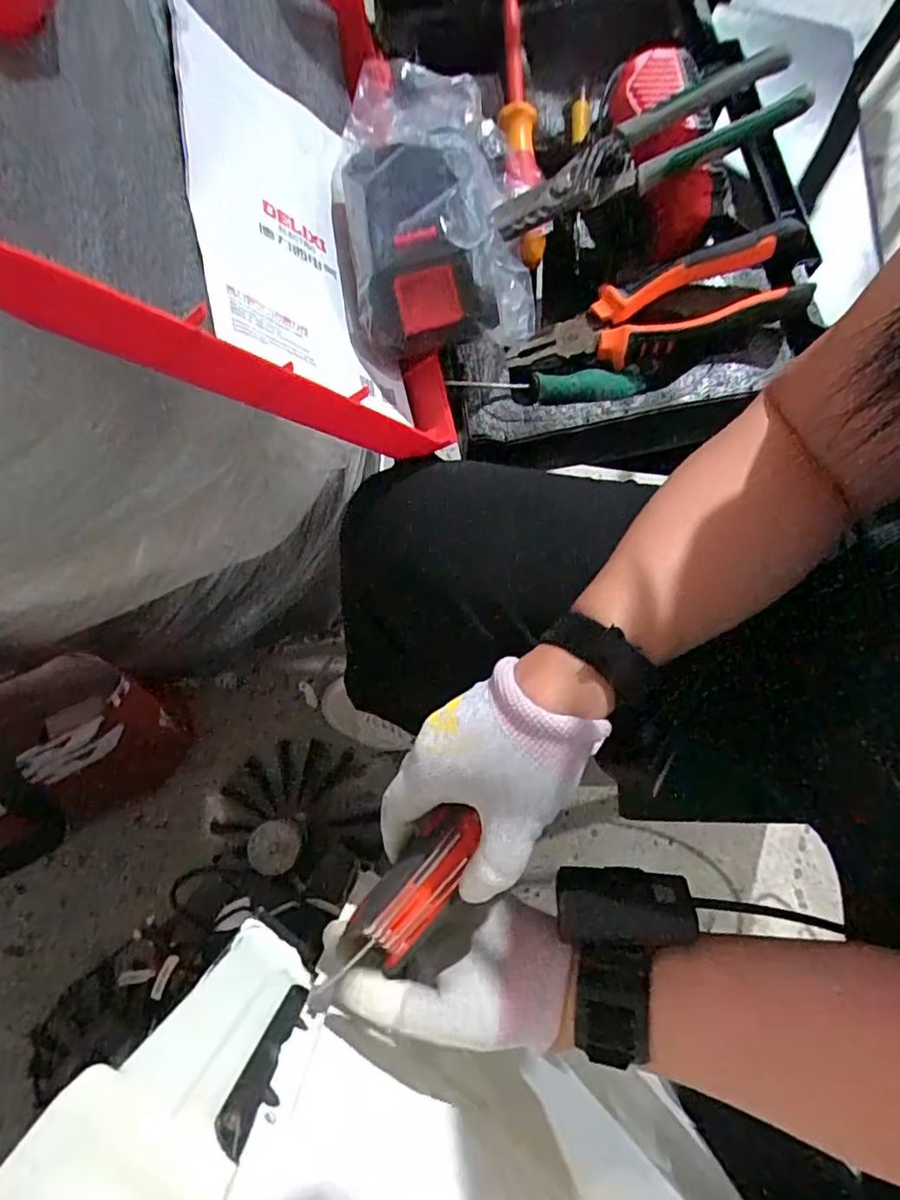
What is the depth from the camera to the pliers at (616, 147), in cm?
37.1
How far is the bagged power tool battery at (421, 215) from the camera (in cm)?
37.0
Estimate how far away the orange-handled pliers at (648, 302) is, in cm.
39.8
